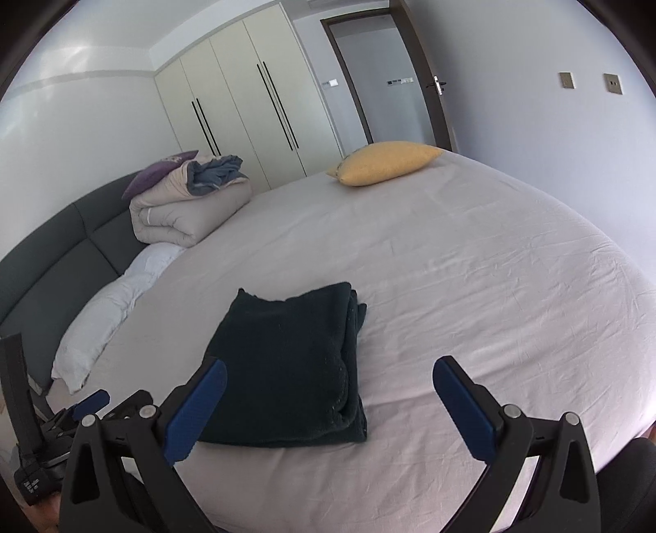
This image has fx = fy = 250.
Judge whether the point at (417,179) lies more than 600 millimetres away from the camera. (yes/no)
Yes
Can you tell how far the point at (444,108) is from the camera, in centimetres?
Roughly 174.0 centimetres.
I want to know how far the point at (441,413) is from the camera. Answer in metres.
That's 0.209 metres.
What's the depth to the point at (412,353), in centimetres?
That's 28.4 centimetres.
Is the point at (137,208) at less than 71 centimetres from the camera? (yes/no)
No
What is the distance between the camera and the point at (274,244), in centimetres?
That's 75.7 centimetres.
